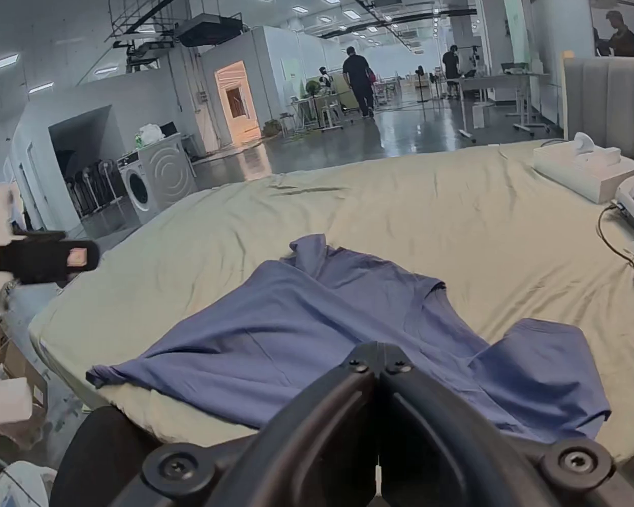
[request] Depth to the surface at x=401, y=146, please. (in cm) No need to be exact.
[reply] Seen from the camera, the surface at x=401, y=146 lies at a depth of 328 centimeters.
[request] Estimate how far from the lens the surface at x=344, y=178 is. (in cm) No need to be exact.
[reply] The surface at x=344, y=178 sits 102 centimeters from the camera.
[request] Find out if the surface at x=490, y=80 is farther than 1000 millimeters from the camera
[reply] yes
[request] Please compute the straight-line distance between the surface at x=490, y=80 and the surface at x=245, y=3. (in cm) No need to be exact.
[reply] The Euclidean distance from the surface at x=490, y=80 to the surface at x=245, y=3 measures 654 centimeters.
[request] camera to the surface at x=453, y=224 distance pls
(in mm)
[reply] From the viewpoint of this photo, the surface at x=453, y=224 is 570 millimeters away.
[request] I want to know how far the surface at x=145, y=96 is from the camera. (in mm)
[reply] The distance between the lens and the surface at x=145, y=96 is 6011 millimeters.
